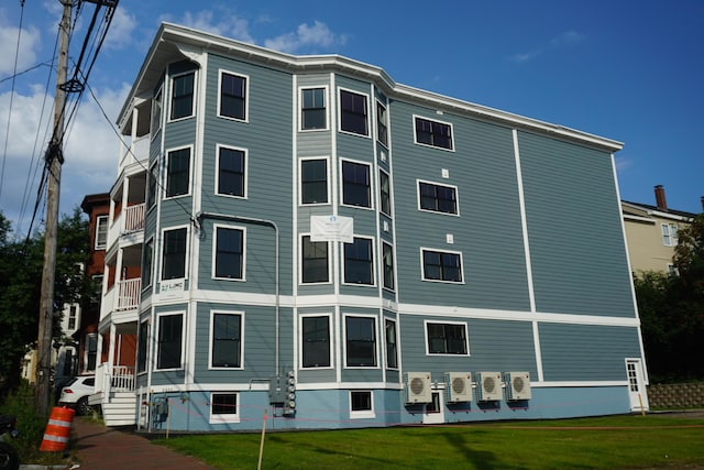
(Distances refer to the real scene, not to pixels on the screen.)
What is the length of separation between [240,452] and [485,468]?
5400 millimetres

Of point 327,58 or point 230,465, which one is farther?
point 327,58

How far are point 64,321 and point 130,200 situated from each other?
22536 mm

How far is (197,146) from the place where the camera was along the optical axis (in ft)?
78.8

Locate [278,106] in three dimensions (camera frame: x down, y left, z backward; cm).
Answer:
(-511, 290, -2602)

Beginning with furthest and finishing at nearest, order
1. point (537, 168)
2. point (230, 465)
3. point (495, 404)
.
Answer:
point (537, 168)
point (495, 404)
point (230, 465)

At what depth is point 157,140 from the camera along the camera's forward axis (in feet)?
84.4

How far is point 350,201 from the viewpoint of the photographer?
83.6ft

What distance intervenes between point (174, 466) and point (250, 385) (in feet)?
30.3

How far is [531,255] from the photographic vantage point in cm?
3050

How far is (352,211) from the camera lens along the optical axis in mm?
25234

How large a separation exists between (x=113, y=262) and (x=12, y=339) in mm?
7863

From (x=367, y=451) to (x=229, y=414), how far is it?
8.42 metres

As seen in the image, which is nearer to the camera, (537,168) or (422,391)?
(422,391)

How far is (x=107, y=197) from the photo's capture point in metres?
38.1

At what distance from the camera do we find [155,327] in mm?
22594

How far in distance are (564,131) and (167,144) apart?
20.0 meters

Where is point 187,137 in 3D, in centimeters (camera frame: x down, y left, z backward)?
(-365, 613, -2442)

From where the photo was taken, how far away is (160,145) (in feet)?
82.7

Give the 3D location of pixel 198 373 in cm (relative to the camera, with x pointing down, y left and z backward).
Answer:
(460, 509, -2175)

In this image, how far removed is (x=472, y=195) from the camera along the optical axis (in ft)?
98.3

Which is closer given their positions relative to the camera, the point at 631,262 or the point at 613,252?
the point at 613,252

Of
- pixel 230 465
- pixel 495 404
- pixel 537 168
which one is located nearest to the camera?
pixel 230 465
